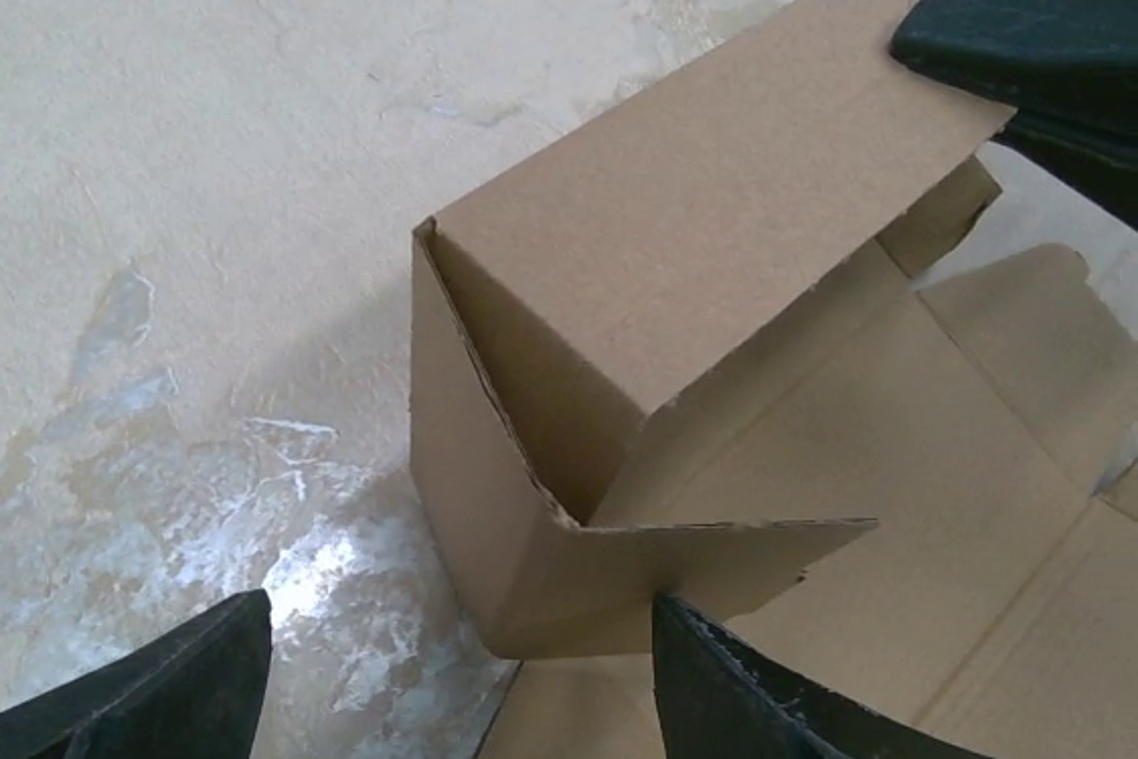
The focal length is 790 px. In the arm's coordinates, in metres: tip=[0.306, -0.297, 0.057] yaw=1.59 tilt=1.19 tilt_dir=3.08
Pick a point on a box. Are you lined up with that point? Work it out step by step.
Box: at (608, 357)
Spot straight below the gripper: (426, 649)
Error right in the image ≈ 0.010 m
Error up in the image ≈ 0.026 m
Image right, in the arm's axes = (cos(yaw), sin(yaw)) = (cos(1.59), sin(1.59)) = (-0.019, 1.000)
Image up, in the arm's axes = (-sin(yaw), cos(yaw)) = (-1.000, -0.019)
Move = error right × image right + error up × image up = 0.010 × (-0.019, 1.000) + 0.026 × (-1.000, -0.019) = (-0.026, 0.010) m
Goal = tip + move = (0.306, -0.297) + (-0.026, 0.010) = (0.280, -0.287) m
Distance to move = √((-0.026)² + 0.010²) = 0.028 m
Lined up (within 0.02 m)? 0.028 ≥ 0.02, so no
